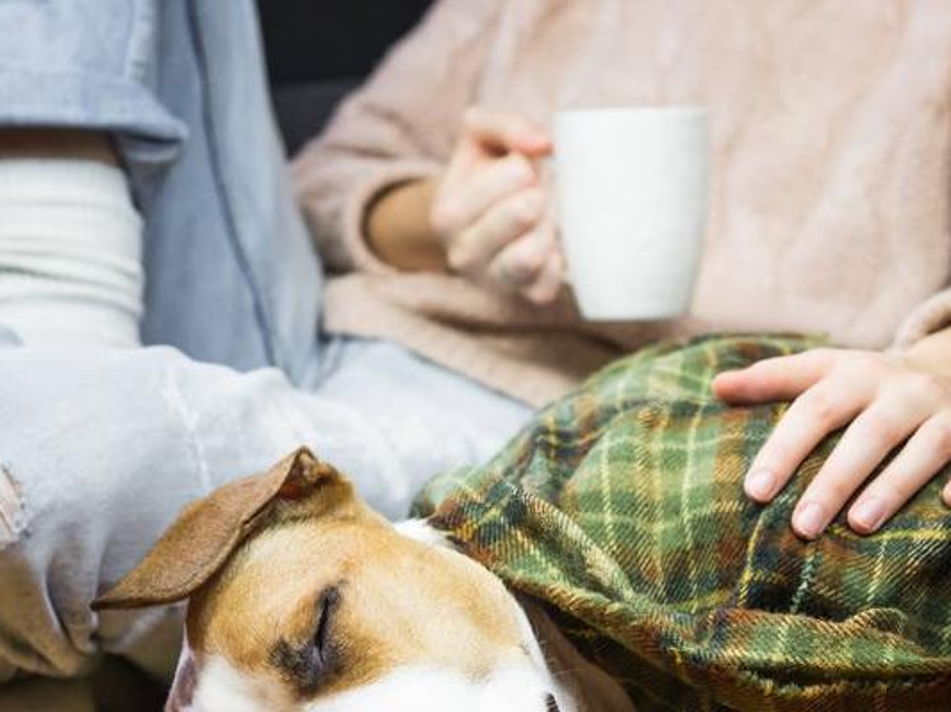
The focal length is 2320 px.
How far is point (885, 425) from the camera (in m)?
1.08
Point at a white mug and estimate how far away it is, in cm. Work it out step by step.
Pixel: (632, 207)
Opposite edges: (632, 107), (632, 320)
Span in pixels = 320 - 107 = 213 px
Physical span ≈ 11.0 cm
Depth = focal length · physical span / span in pixels = 2320 · 11.0 / 213 = 119.8 cm
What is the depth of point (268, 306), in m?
1.38
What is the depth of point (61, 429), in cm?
106.8
